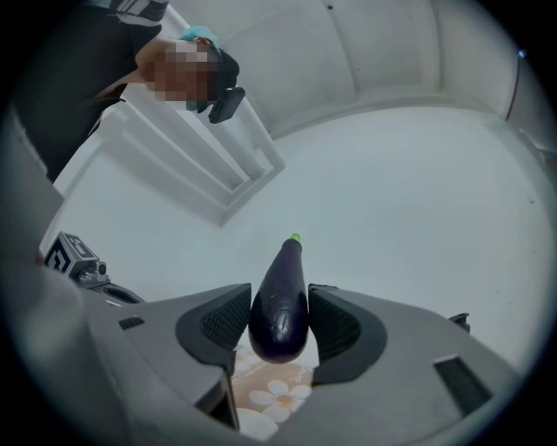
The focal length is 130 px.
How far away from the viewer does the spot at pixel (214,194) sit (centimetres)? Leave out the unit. 100.3
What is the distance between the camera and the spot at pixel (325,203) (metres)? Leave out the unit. 0.656
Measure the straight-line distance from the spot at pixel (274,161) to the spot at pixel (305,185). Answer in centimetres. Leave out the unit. 30.8
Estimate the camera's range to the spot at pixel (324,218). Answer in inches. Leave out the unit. 24.6
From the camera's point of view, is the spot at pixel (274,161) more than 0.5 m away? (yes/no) Yes.
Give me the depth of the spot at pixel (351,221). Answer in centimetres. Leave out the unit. 55.4
